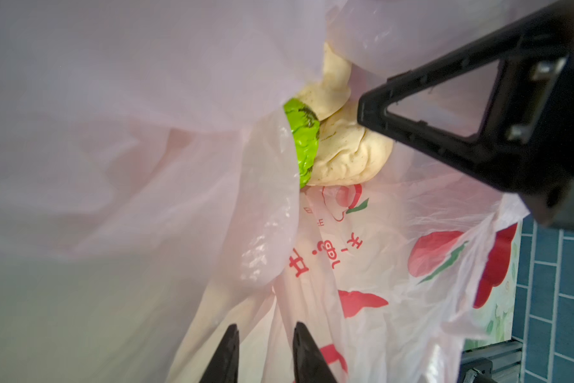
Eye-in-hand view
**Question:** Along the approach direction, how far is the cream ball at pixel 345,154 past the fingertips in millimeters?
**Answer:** 107

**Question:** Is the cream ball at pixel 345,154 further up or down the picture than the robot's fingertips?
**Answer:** up

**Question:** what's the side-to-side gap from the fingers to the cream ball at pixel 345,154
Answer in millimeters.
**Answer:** 65 right

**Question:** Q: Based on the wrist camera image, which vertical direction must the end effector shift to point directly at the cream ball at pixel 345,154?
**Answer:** up

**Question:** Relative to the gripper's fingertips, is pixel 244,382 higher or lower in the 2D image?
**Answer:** lower

